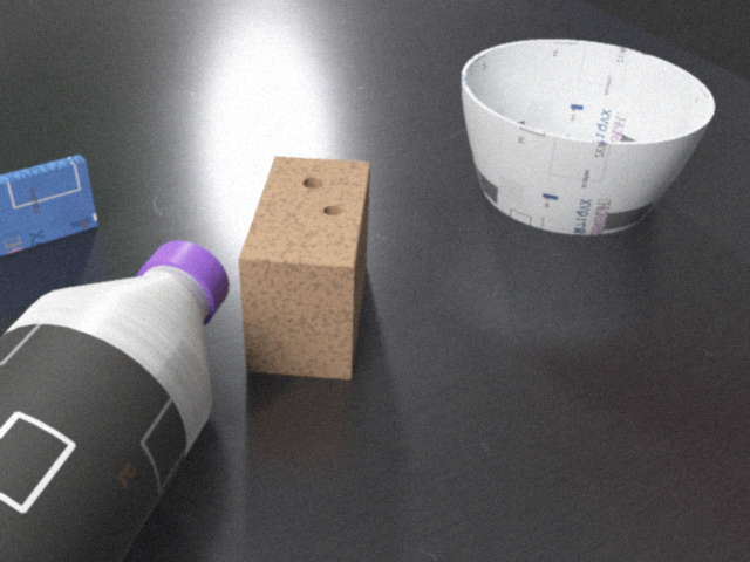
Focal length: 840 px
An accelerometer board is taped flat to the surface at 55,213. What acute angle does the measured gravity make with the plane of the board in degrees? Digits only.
0
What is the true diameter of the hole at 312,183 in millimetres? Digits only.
8
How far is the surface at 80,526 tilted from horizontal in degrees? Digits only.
64
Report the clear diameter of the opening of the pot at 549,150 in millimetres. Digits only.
114
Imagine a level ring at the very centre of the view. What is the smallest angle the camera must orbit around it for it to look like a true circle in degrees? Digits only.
53
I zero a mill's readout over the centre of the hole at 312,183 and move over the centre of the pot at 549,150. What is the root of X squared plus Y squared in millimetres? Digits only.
155
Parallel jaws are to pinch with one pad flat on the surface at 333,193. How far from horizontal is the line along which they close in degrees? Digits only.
90
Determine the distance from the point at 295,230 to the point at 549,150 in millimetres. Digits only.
126
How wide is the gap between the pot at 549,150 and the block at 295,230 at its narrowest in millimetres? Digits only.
67
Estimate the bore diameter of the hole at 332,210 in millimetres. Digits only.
7
